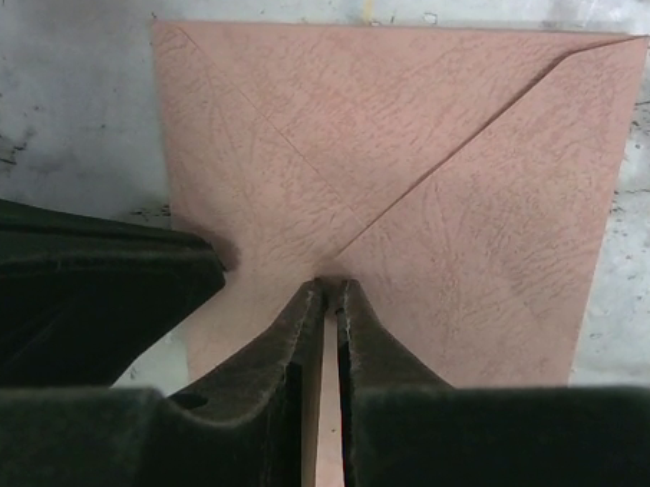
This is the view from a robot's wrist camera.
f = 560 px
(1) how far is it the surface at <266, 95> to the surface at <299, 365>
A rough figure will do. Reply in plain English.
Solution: Close to 6 cm.
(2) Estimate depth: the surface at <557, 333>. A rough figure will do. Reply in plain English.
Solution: The surface at <557, 333> sits about 15 cm away.
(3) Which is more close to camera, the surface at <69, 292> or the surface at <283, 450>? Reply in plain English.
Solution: The surface at <283, 450>.
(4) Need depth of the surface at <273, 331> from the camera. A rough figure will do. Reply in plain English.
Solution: 11 cm.
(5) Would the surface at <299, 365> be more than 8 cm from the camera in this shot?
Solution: Yes.
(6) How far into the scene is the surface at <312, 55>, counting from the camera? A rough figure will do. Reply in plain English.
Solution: Around 13 cm.
